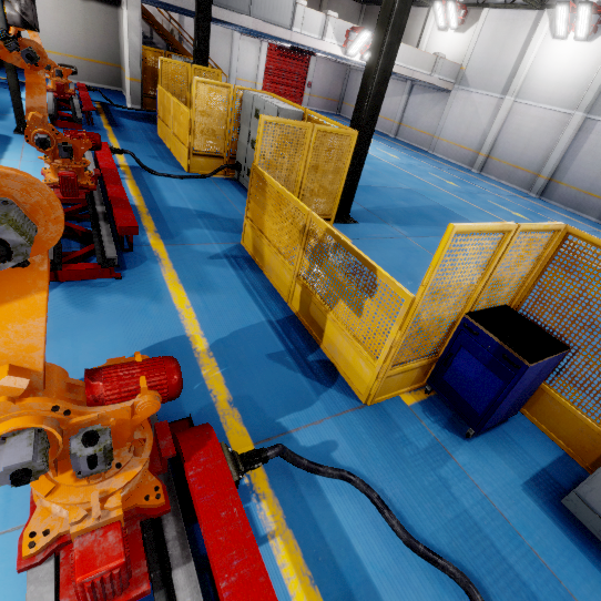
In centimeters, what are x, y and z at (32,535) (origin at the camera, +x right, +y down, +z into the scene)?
(-152, 134, 210)

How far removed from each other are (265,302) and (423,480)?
3.08 metres

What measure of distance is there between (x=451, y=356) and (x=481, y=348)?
397 millimetres

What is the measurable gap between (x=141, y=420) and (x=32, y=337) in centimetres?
80

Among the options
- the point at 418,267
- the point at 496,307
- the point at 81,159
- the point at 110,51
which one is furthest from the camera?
the point at 110,51

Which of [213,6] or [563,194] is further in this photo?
[563,194]

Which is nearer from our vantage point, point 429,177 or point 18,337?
point 18,337

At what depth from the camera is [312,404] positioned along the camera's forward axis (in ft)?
12.9

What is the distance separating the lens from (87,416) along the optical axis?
80.9 inches

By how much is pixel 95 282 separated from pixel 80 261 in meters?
0.48

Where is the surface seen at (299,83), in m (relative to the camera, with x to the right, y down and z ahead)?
(0.00, -17.96, 29.03)

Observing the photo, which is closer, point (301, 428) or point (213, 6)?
point (301, 428)

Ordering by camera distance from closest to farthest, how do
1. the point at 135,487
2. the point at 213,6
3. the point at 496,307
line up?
the point at 135,487
the point at 496,307
the point at 213,6

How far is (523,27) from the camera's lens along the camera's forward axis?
1805 cm

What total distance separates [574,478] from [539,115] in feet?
67.4

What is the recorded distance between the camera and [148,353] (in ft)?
13.3

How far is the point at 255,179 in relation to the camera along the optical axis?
234 inches

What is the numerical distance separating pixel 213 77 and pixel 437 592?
14.0m

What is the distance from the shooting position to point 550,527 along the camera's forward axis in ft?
10.9

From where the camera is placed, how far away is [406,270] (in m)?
7.36

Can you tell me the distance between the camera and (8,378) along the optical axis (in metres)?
1.79

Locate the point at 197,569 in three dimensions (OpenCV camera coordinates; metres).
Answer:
(-0.71, 1.87, 2.53)

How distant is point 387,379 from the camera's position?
3.97 meters
